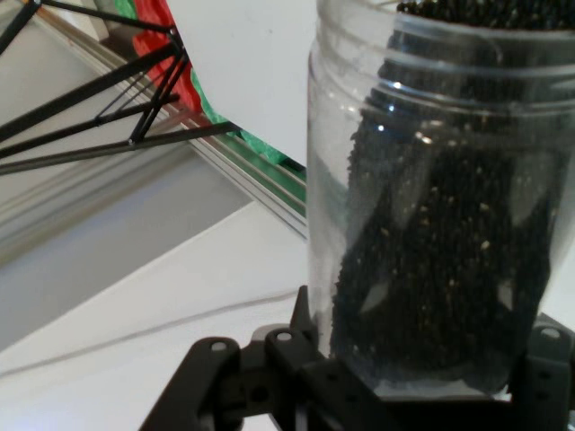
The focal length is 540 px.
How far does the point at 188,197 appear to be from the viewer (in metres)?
0.988

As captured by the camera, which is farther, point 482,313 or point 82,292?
point 82,292

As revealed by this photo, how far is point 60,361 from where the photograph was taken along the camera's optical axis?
2.501 feet

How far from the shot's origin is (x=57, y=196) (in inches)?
42.87

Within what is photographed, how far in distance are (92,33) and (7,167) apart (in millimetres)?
655

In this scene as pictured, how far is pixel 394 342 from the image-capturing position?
12.9 centimetres

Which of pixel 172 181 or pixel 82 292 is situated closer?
pixel 82 292

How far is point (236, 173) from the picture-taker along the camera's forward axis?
933mm

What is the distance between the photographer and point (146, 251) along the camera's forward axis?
89.7 cm

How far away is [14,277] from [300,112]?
0.647 meters

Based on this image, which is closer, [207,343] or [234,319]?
[207,343]

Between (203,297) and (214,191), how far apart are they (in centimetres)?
25.4

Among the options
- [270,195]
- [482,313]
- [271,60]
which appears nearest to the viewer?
[482,313]

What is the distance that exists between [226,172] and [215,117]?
107mm

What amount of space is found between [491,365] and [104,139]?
3.507 ft

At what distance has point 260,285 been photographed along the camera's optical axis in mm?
776

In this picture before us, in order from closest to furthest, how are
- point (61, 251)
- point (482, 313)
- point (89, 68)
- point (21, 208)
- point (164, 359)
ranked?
point (482, 313) → point (164, 359) → point (61, 251) → point (21, 208) → point (89, 68)

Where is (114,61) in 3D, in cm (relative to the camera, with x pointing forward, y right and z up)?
(134.0, -42.4, 37.7)

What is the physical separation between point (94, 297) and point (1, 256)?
10.57 inches

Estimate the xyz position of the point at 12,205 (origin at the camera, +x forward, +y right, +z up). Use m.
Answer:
(1.060, -0.533, 0.020)

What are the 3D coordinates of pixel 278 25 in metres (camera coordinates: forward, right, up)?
(0.492, -0.009, 0.171)

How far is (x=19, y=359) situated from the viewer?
782mm

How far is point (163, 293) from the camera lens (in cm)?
81.5
